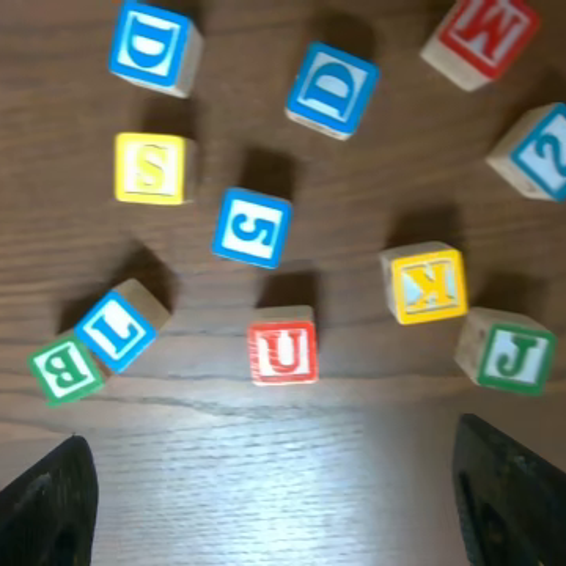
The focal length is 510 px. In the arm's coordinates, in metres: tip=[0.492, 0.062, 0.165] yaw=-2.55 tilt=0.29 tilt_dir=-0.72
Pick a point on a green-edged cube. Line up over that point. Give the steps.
Green-edged cube: at (505, 354)
Going straight down, the gripper lands at: (284, 306)
Offset right in the picture ≈ 0.100 m
Offset up in the picture ≈ -0.016 m
Picture right, in the arm's axes = (cos(yaw), sin(yaw)) = (cos(-2.55), sin(-2.55)) = (-0.830, -0.558)
Picture up, in the arm's axes = (-sin(yaw), cos(yaw)) = (0.558, -0.830)
Move = offset right × picture right + offset up × picture up = 0.100 × (-0.830, -0.558) + (-0.016) × (0.558, -0.830) = (-0.092, -0.043) m
Goal = tip + move = (0.492, 0.062) + (-0.092, -0.043) = (0.400, 0.019) m
Distance to move = √((-0.092)² + (-0.043)²) = 0.102 m
Already lined up (within 0.02 m)? 0.102 ≥ 0.02, so no
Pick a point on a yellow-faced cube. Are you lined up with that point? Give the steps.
Yellow-faced cube: at (153, 154)
Going straight down, the gripper lands at: (284, 306)
Offset right in the picture ≈ -0.058 m
Offset up in the picture ≈ 0.070 m
Picture right, in the arm's axes = (cos(yaw), sin(yaw)) = (cos(-2.55), sin(-2.55)) = (-0.830, -0.558)
Picture up, in the arm's axes = (-sin(yaw), cos(yaw)) = (0.558, -0.830)
Move = offset right × picture right + offset up × picture up = -0.058 × (-0.830, -0.558) + 0.070 × (0.558, -0.830) = (0.087, -0.026) m
Goal = tip + move = (0.492, 0.062) + (0.087, -0.026) = (0.579, 0.036) m
Distance to move = √(0.087² + (-0.026)²) = 0.091 m
Lined up (within 0.02 m)? 0.091 ≥ 0.02, so no
